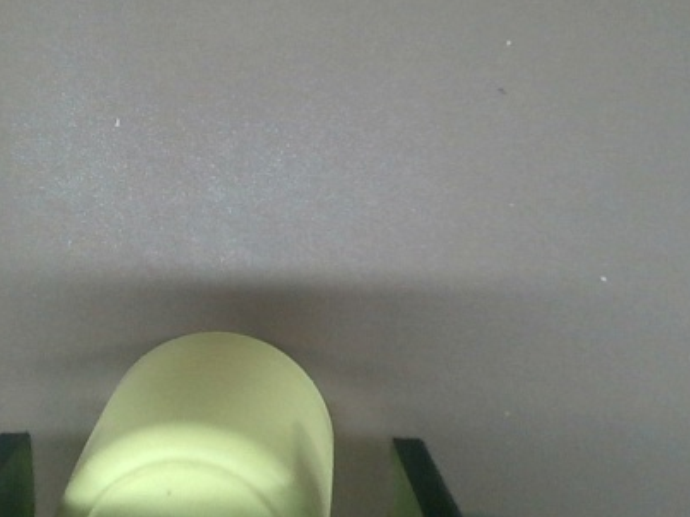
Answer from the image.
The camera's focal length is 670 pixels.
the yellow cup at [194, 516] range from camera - 5 in
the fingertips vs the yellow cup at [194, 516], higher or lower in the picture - higher
